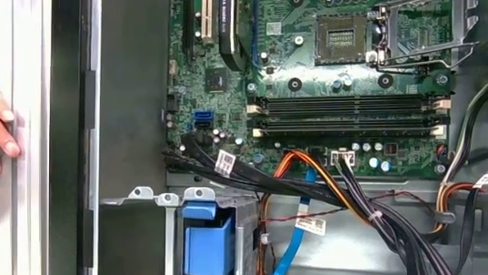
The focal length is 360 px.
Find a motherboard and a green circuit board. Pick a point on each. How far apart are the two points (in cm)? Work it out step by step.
Motherboard: at (293, 56), depth: about 32.2 cm
Green circuit board: at (289, 10), depth: about 32.2 cm
Difference in the image plane: about 4.2 cm
Depth difference = 32.2 - 32.2 = 0.0 cm
Straight-line distance = sqrt(difference in the image plane^2 + depth difference^2) = sqrt(4.2^2 + 0.0^2) = 4.2 cm
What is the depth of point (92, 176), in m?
0.199
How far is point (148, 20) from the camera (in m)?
0.304
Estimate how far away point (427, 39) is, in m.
0.295
